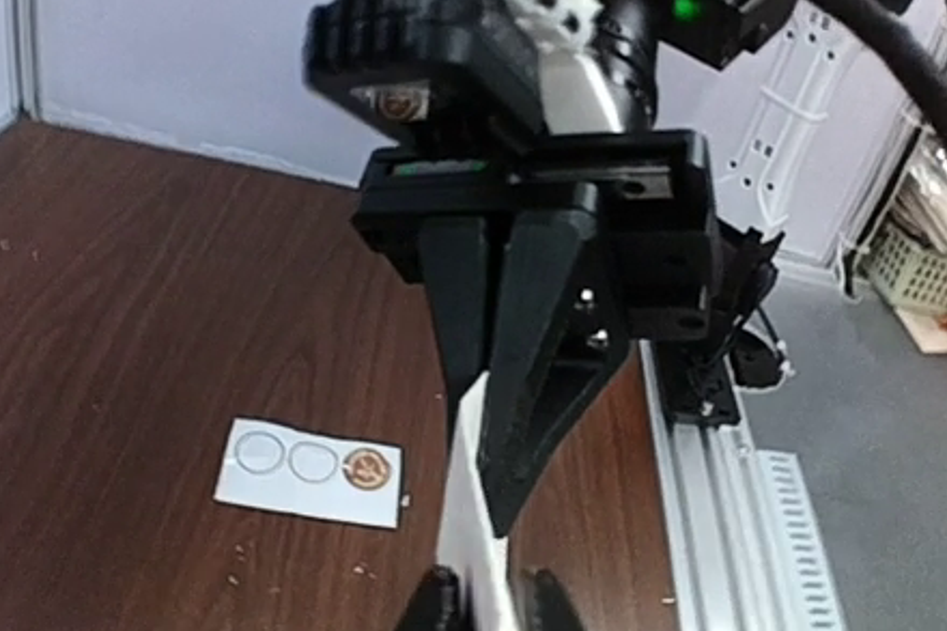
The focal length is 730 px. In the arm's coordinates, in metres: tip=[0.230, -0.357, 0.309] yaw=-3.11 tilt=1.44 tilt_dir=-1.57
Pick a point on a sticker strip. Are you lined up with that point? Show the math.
Sticker strip: pixel (311, 464)
Going straight down, the gripper lands: below the image
Offset right in the image ≈ -0.061 m
Offset up in the image ≈ 0.246 m
Image right, in the arm's axes = (cos(yaw), sin(yaw)) = (cos(-3.11), sin(-3.11)) = (-1.000, -0.032)
Image up, in the arm's axes = (-sin(yaw), cos(yaw)) = (0.032, -1.000)
Move = offset right × image right + offset up × image up = -0.061 × (-1.000, -0.032) + 0.246 × (0.032, -1.000) = (0.069, -0.244) m
Goal = tip + move = (0.230, -0.357) + (0.069, -0.244) = (0.299, -0.601) m
Length of the move = √(0.069² + (-0.244)²) = 0.254 m
Lined up (within 0.02 m)? 0.254 ≥ 0.02, so no
